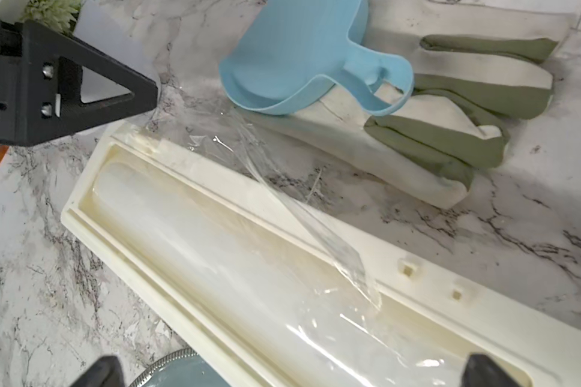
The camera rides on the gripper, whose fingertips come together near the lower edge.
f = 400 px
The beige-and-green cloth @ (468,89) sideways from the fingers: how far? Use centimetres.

right 11.7 cm

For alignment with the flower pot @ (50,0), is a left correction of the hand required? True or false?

true

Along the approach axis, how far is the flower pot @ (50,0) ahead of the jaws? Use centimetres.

about 26.8 cm

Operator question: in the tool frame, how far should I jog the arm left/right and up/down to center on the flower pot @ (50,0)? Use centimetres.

left 18.3 cm / up 4.6 cm

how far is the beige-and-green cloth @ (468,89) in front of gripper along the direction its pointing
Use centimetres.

about 18.4 cm

